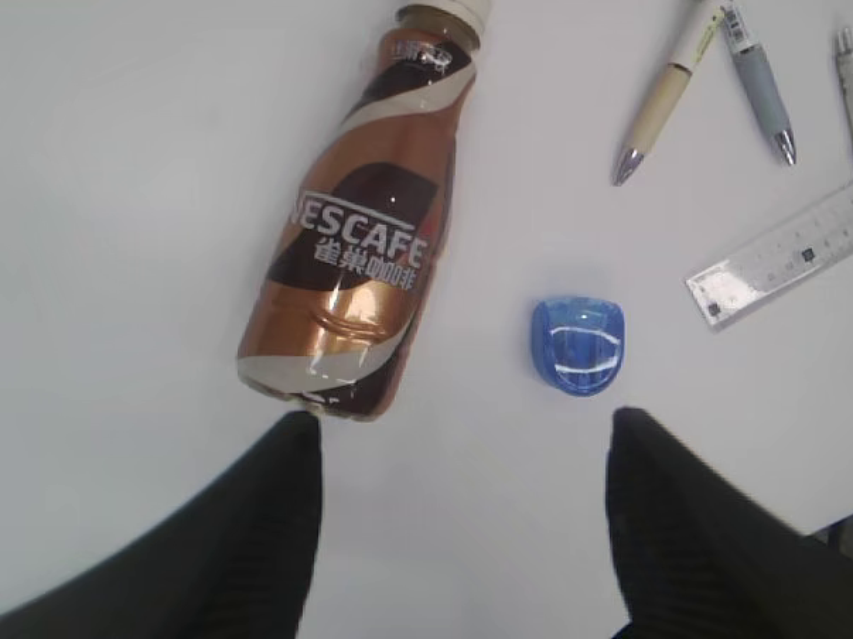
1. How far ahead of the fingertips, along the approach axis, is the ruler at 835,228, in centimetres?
20.9 centimetres
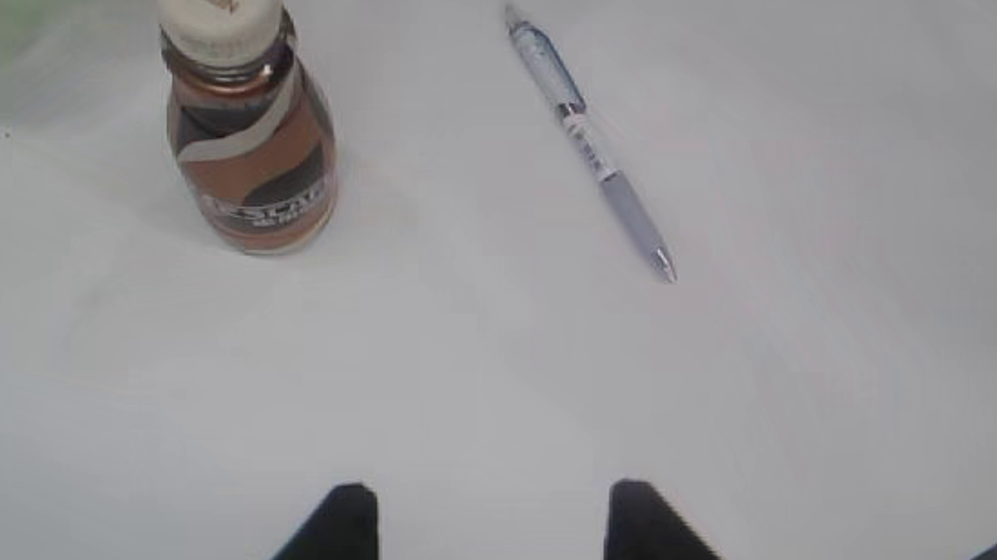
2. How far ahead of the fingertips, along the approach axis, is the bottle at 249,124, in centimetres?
18.1 centimetres
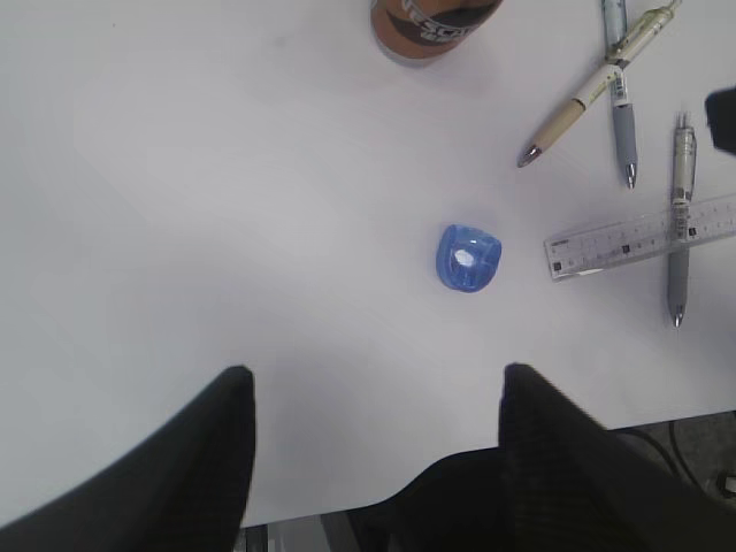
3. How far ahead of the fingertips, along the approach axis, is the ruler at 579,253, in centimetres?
26.3 centimetres
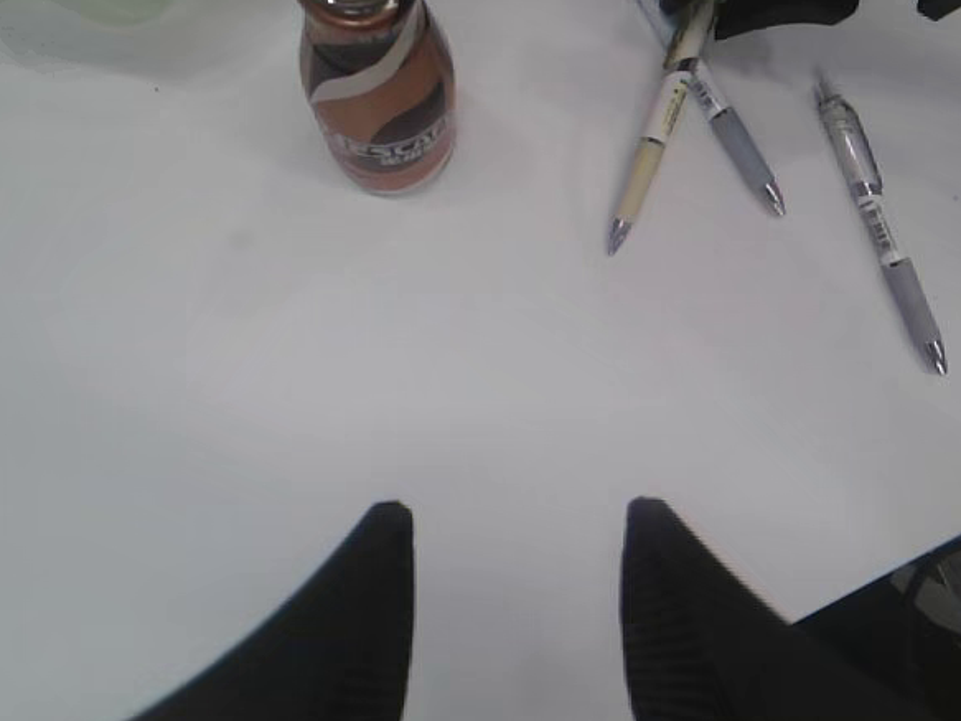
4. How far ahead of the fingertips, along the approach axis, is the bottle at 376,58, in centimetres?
18.1 centimetres
